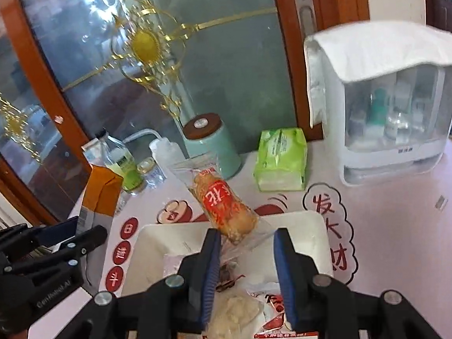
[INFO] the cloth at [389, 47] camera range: 10 in
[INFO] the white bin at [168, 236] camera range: 16 in
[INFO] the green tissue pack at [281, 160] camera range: 18 in
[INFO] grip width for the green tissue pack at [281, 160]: 4 in
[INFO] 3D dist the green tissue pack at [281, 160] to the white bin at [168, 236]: 10 in
